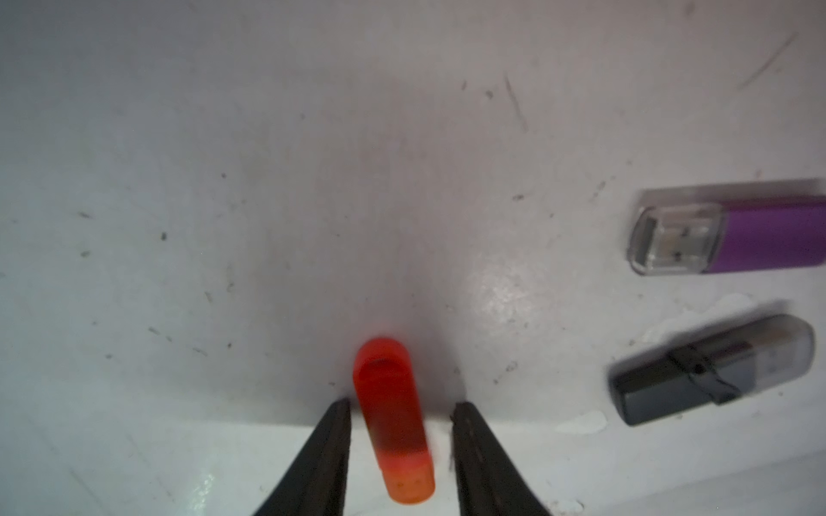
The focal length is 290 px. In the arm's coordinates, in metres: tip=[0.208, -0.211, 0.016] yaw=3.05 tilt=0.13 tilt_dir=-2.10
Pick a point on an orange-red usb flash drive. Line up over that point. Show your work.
Orange-red usb flash drive: at (390, 415)
Where the gripper would land: (408, 418)
Offset right in the picture ≈ -0.005 m
Offset up in the picture ≈ 0.010 m
Picture right, in the arm's axes = (cos(yaw), sin(yaw)) = (cos(3.05), sin(3.05)) = (-0.996, 0.091)
Picture up, in the arm's axes = (-sin(yaw), cos(yaw)) = (-0.091, -0.996)
Move = offset right × picture right + offset up × picture up = -0.005 × (-0.996, 0.091) + 0.010 × (-0.091, -0.996) = (0.004, -0.010) m
Goal = tip + move = (0.208, -0.211) + (0.004, -0.010) = (0.212, -0.221) m
Length of the move = √(0.004² + (-0.010)²) = 0.011 m
Lined up already (within 0.02 m)? 0.011 < 0.02, so yes
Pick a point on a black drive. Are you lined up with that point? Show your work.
Black drive: at (697, 379)
Where the gripper would land: (408, 418)
Offset right in the picture ≈ 0.085 m
Offset up in the picture ≈ 0.019 m
Picture right, in the arm's axes = (cos(yaw), sin(yaw)) = (cos(3.05), sin(3.05)) = (-0.996, 0.091)
Picture up, in the arm's axes = (-sin(yaw), cos(yaw)) = (-0.091, -0.996)
Move = offset right × picture right + offset up × picture up = 0.085 × (-0.996, 0.091) + 0.019 × (-0.091, -0.996) = (-0.086, -0.011) m
Goal = tip + move = (0.208, -0.211) + (-0.086, -0.011) = (0.122, -0.222) m
Length of the move = √((-0.086)² + (-0.011)²) = 0.087 m
Lined up (within 0.02 m)? 0.087 ≥ 0.02, so no
